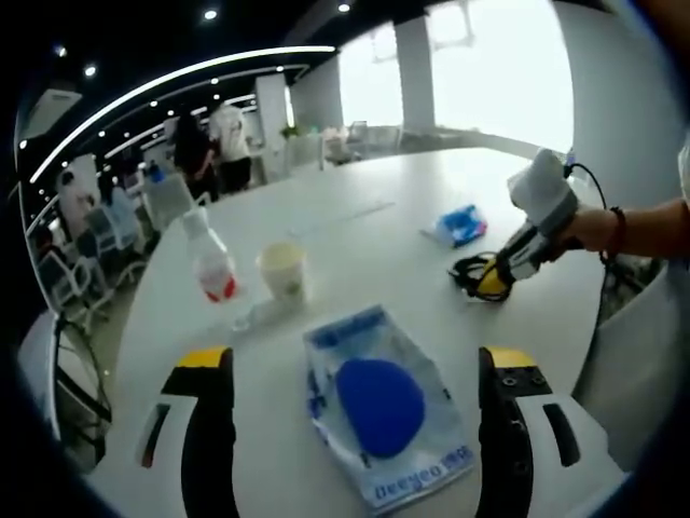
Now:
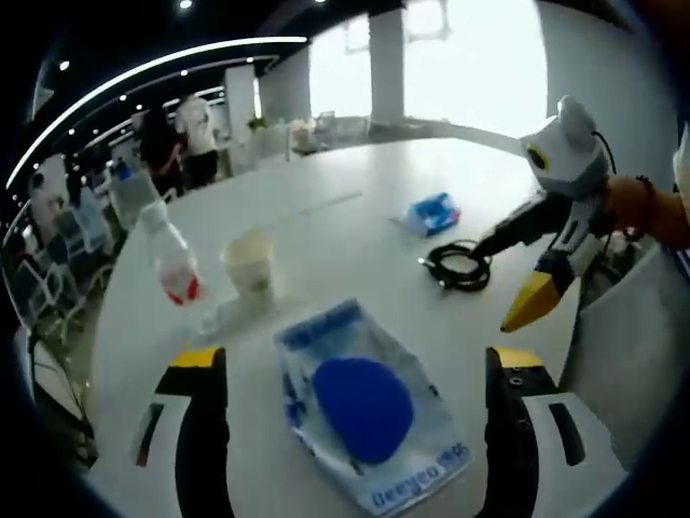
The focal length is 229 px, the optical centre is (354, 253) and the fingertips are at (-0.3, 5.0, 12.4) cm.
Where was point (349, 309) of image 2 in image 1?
[374, 314]
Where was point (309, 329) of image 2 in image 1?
[337, 330]
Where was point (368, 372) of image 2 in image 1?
[386, 373]
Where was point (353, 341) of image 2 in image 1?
[375, 344]
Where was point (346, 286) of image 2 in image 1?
[375, 292]
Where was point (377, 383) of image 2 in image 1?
[394, 384]
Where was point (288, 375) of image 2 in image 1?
[313, 371]
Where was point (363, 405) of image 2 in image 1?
[380, 403]
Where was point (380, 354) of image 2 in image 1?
[399, 357]
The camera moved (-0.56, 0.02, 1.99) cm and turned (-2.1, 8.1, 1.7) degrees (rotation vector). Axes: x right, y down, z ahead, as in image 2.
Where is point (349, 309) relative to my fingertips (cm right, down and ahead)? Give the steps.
Same point in image 1: (374, 314)
Lens distortion: small
Without the rotation = (374, 314) rotated by (2.1, -8.1, -1.7) degrees = (343, 305)
Parallax in x = 343 - 349 = -6 px, too small to triangulate
Estimated depth ≈ 24.2 cm
Right of the camera = (x - centre x) × depth / focal length = (349 - 354) × 24.2 / 229 = -0.5 cm
Down from the camera = (y - centre y) × depth / focal length = (309 - 253) × 24.2 / 229 = 5.9 cm
Offset = (right, down, depth) - fingertips = (-0.5, 5.9, 24.2) - (-0.3, 5.0, 12.4) = (-0.2, 0.9, 11.8) cm
Is that point where the fingertips would close? no
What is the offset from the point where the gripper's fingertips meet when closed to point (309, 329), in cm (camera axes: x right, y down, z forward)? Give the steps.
Same point in image 1: (337, 330)
Lens distortion: small
Without the rotation = (337, 330) rotated by (2.1, -8.1, -1.7) degrees = (306, 323)
Parallax in y = 323 - 329 = -6 px, too small to triangulate
Estimated depth ≈ 22.1 cm
Right of the camera ≈ -4.5 cm
Down from the camera ≈ 7.7 cm
Offset = (right, down, depth) - fingertips = (-4.5, 7.7, 22.1) - (-0.3, 5.0, 12.4) = (-4.2, 2.7, 9.7) cm
Is that point where the fingertips would close? no
